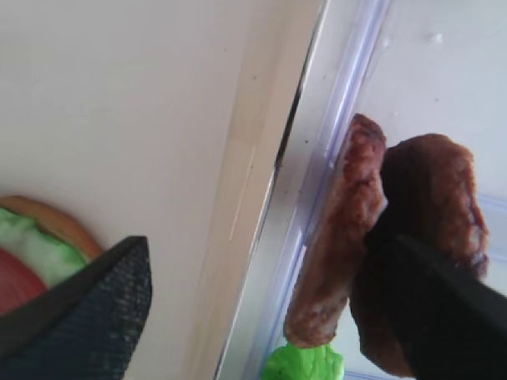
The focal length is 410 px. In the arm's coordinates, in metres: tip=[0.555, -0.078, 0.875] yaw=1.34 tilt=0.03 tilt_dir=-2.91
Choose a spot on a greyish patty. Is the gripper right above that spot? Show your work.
Greyish patty: pixel (339, 233)
Going straight down, the gripper lands at: (270, 169)
Gap right in the picture ≈ 0.021 m
Gap up in the picture ≈ 0.010 m, ignoring height (the point only appears below the landing spot because of the viewpoint)
Picture right, in the arm's axes = (cos(yaw), sin(yaw)) = (cos(1.34), sin(1.34)) = (0.229, 0.973)
Picture up, in the arm's axes = (-sin(yaw), cos(yaw)) = (-0.973, 0.229)
Move = gap right × picture right + gap up × picture up = 0.021 × (0.229, 0.973) + 0.010 × (-0.973, 0.229) = (-0.005, 0.023) m
New position = tip + move = (0.555, -0.078) + (-0.005, 0.023) = (0.550, -0.055) m
Distance to move = √((-0.005)² + 0.023²) = 0.024 m
Lined up (within 0.02 m)? 0.024 ≥ 0.02, so no
